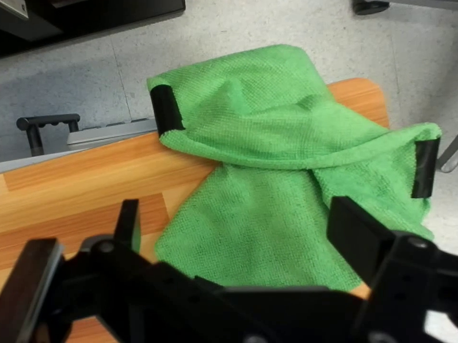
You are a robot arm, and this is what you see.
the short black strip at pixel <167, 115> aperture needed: 0.020 meters
